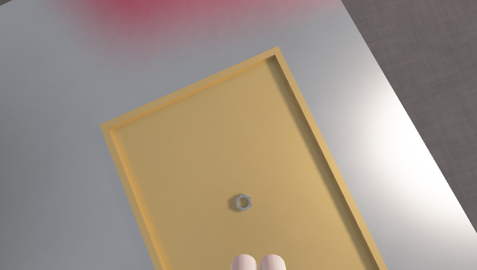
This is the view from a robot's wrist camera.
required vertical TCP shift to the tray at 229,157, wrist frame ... up 2.0 centimeters
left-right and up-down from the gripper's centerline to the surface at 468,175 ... right 19.1 centimeters, then up 0.6 centimeters
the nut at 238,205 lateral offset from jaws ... left 0.9 centimeters
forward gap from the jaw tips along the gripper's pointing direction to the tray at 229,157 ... 13.5 centimeters
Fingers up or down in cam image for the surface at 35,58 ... up
